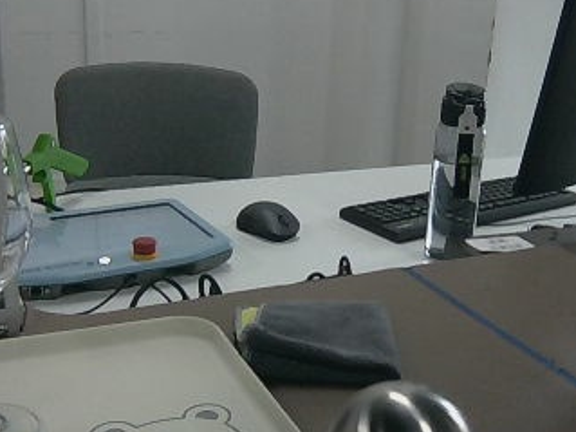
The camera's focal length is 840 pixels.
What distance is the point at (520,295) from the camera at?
789 millimeters.

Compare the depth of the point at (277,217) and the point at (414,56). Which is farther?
The point at (414,56).

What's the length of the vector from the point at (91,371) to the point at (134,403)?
58 millimeters.

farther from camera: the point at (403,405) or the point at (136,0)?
The point at (136,0).

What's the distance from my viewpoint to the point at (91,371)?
616 millimeters.

